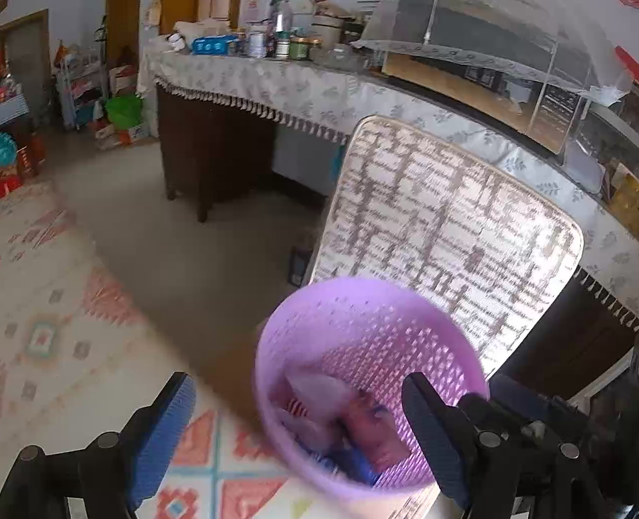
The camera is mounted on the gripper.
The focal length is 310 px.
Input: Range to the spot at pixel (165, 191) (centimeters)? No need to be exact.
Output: Looks like 177 centimeters.
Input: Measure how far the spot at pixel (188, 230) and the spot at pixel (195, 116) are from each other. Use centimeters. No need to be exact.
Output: Straight line: 60 centimeters.
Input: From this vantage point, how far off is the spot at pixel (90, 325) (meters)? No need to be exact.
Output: Looks like 0.23 meters.
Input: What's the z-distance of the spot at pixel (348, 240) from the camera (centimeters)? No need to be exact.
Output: It's 55 centimeters away.
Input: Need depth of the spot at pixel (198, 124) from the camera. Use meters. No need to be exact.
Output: Around 1.24 meters.
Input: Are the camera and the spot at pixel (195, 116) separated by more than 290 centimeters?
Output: no
